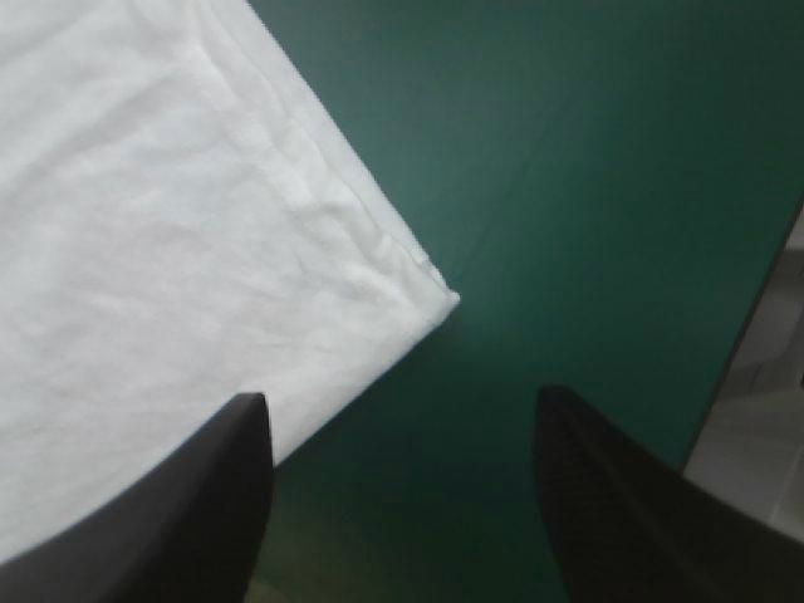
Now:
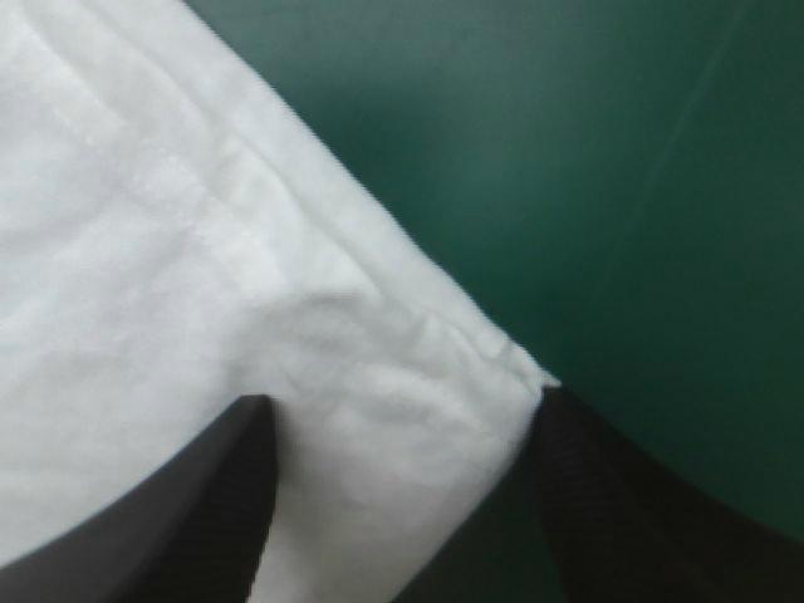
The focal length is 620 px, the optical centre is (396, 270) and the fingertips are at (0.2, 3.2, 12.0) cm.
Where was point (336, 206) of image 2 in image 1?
[343, 164]
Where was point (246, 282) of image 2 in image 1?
[288, 195]
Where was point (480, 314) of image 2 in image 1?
[414, 239]
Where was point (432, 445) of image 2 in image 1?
[376, 315]
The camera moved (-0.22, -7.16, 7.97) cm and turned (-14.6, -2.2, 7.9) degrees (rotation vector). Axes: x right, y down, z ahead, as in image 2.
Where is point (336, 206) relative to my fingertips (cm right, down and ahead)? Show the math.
Same point in image 1: (343, 164)
Lens distortion: small
Corrected for the turn = (343, 164) rotated by (14.6, 2.2, -7.9) degrees = (337, -1)
Shift in y = -1 - 206 = -207 px
Pixels from centre = -1 - 270 = -271 px
Depth = (focal length * move down - pixels from centre * move ahead) / shift = (620 * (-7.16) - (-271) * 7.97) / (-207) = (-4439.2 - (-2159.87)) / (-207) = -2279.33 / (-207) = 11.0 cm
Right of the camera = (x - centre x) * depth / focal length = (336 - 396) * 11.0 / 620 = -1.1 cm
Down from the camera = (y - centre y) * depth / focal length = (206 - 270) * 11.0 / 620 = -1.1 cm
Offset = (right, down, depth) - fingertips = (-1.1, -1.1, 11.0) - (0.2, 3.2, 12.0) = (-1.3, -4.3, -1.0) cm
Is that point where the fingertips would close? no
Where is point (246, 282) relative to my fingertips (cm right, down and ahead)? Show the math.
Same point in image 1: (288, 195)
Lens distortion: small
Corrected for the turn = (288, 195) rotated by (14.6, 2.2, -7.9) degrees = (285, 43)
Shift in y = 43 - 282 = -239 px
Pixels from centre = 43 - 270 = -227 px
Depth = (focal length * move down - pixels from centre * move ahead) / shift = (620 * (-7.16) - (-227) * 7.97) / (-239) = (-4439.2 - (-1809.19)) / (-239) = -2630.01 / (-239) = 11.0 cm
Right of the camera = (x - centre x) * depth / focal length = (246 - 396) * 11.0 / 620 = -2.7 cm
Down from the camera = (y - centre y) * depth / focal length = (282 - 270) * 11.0 / 620 = 0.2 cm
Offset = (right, down, depth) - fingertips = (-2.7, 0.2, 11.0) - (0.2, 3.2, 12.0) = (-2.9, -3.0, -1.0) cm
Is that point where the fingertips would close? no
